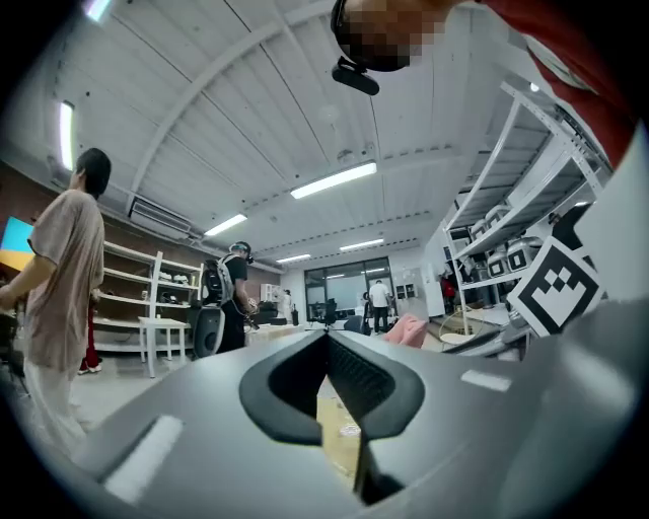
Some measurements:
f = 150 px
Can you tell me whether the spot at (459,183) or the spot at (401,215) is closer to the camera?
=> The spot at (459,183).
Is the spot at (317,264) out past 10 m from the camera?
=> No.
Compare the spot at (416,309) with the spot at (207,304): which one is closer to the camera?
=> The spot at (207,304).
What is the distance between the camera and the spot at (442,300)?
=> 4.33 m.
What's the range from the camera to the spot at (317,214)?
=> 3.48 m.
